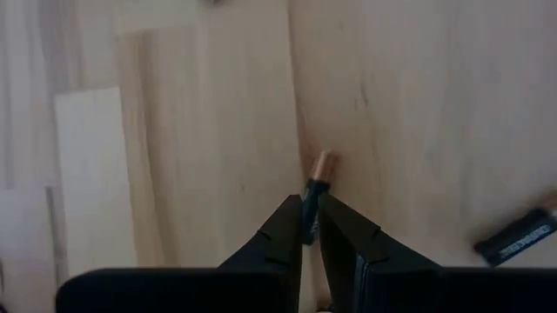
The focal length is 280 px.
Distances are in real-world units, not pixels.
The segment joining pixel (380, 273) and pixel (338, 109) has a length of 8.9 cm.
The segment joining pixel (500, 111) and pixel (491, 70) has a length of 1.8 cm.
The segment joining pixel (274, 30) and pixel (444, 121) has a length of 8.8 cm.
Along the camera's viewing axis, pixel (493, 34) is 11.8 cm out.
